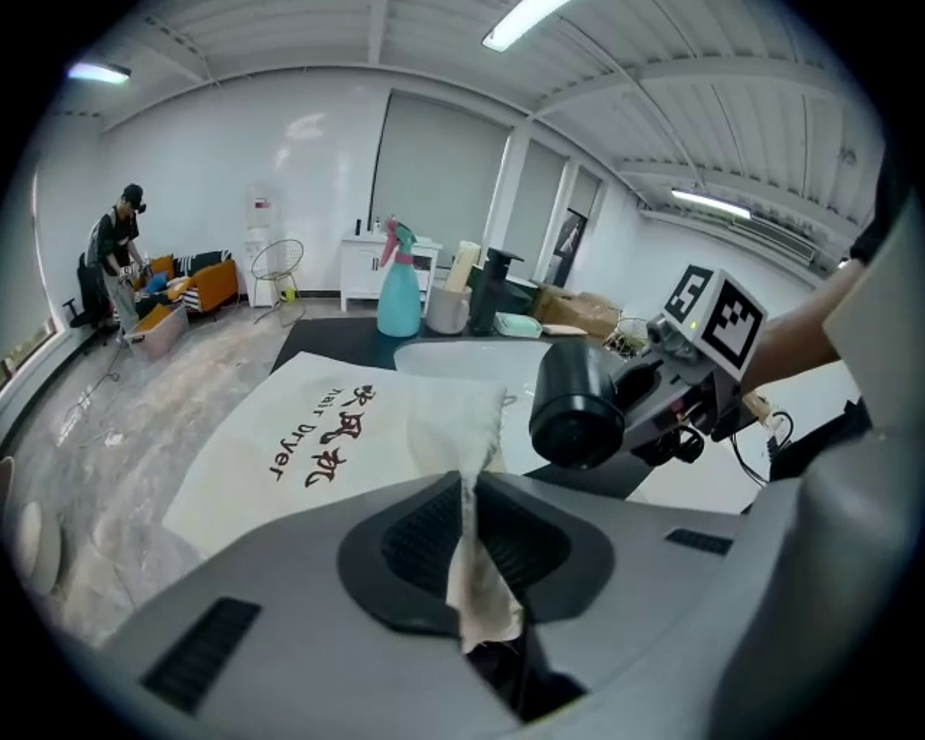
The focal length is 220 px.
The span of the cup at x=448, y=310 from edge to edge is 7.9 centimetres.
